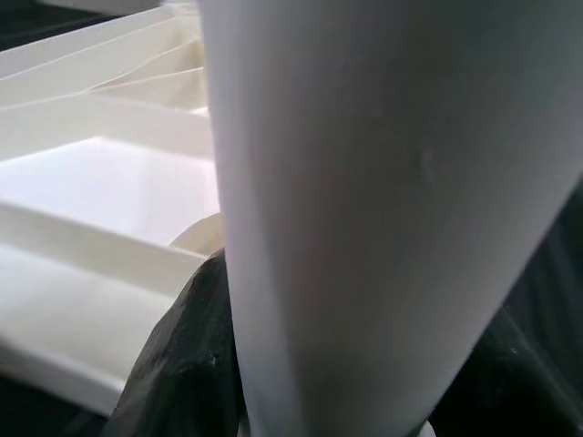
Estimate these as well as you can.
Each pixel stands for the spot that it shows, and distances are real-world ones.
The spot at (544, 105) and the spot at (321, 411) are 5.2 centimetres apart.
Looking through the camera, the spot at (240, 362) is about 6.2 centimetres away.
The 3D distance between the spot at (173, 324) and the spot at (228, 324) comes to 0.9 centimetres.
